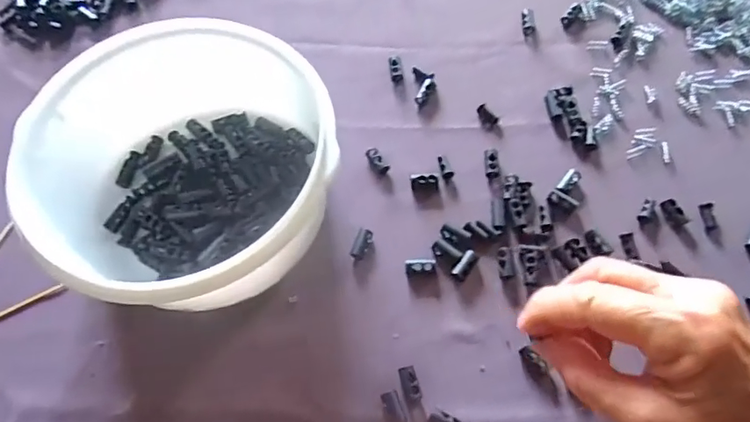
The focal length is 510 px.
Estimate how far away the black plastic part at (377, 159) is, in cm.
33.2
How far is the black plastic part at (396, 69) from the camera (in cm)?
36.4
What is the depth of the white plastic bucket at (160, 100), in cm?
29.3
